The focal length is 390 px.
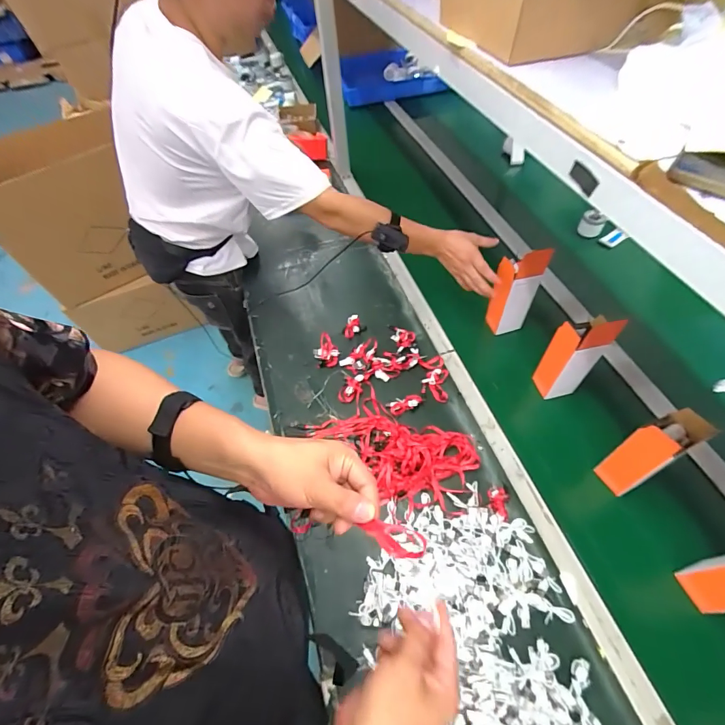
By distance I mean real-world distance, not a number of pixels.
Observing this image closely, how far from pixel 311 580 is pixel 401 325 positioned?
607mm

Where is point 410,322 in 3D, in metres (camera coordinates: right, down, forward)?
(0.123, -0.101, 0.992)

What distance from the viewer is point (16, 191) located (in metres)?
1.410

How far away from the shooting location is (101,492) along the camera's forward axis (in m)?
0.274

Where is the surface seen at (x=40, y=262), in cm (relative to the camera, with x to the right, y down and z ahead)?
(-127.4, -39.4, 153.2)

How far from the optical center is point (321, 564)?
66.7cm

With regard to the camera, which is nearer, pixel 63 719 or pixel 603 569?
pixel 63 719

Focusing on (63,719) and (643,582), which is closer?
(63,719)

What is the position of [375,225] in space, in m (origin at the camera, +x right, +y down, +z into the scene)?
(0.025, -0.274, 0.775)

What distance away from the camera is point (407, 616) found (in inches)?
14.85

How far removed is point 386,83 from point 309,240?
4.123ft

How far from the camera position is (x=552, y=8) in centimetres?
46.6

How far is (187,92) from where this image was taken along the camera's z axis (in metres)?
0.684

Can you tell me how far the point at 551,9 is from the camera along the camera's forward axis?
0.469m

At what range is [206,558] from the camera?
1.049 feet

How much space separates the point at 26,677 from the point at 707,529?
0.899 metres

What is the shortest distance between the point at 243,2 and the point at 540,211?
51.12 inches

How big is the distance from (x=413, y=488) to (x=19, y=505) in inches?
23.68

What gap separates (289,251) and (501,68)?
0.798m

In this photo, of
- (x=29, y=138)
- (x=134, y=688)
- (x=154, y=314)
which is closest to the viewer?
(x=134, y=688)

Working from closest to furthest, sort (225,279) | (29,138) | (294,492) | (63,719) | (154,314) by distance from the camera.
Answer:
1. (63,719)
2. (294,492)
3. (225,279)
4. (29,138)
5. (154,314)

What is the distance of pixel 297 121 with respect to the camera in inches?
62.26
